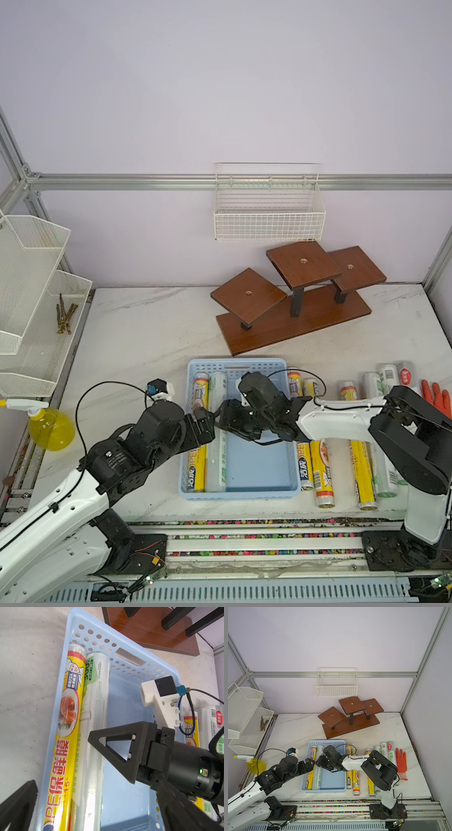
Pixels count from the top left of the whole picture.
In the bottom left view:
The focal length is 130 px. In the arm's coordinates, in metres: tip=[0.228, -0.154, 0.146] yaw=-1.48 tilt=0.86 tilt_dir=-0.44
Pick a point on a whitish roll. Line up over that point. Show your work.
Whitish roll: at (93, 713)
Going straight down, the gripper lands at: (65, 771)
Offset right in the image ≈ 0.037 m
Offset up in the image ≈ 0.080 m
Image right, in the arm's axes = (cos(yaw), sin(yaw)) = (cos(-1.48), sin(-1.48)) = (0.091, -0.996)
Image up, in the arm's axes = (-sin(yaw), cos(yaw)) = (0.996, 0.091)
Move = offset right * image right + offset up * image up = 0.037 * (0.091, -0.996) + 0.080 * (0.996, 0.091) = (0.083, -0.030) m
Target = tip + move = (0.228, -0.154) + (0.083, -0.030) = (0.311, -0.184) m
Length of the move = sqrt(0.083^2 + (-0.030)^2) = 0.088 m
Lined up to begin with (within 0.02 m)? 0.088 >= 0.02, so no
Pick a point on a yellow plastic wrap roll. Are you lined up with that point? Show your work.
Yellow plastic wrap roll: at (68, 723)
Going straight down, the gripper lands at: (65, 771)
Offset right in the image ≈ -0.001 m
Offset up in the image ≈ 0.062 m
Image right, in the arm's axes = (cos(yaw), sin(yaw)) = (cos(-1.48), sin(-1.48)) = (0.091, -0.996)
Image up, in the arm's axes = (-sin(yaw), cos(yaw)) = (0.996, 0.091)
Move = offset right * image right + offset up * image up = -0.001 * (0.091, -0.996) + 0.062 * (0.996, 0.091) = (0.062, 0.007) m
Target = tip + move = (0.228, -0.154) + (0.062, 0.007) = (0.290, -0.147) m
Length of the move = sqrt(0.062^2 + 0.007^2) = 0.062 m
Lined up (within 0.02 m)? 0.062 >= 0.02, so no
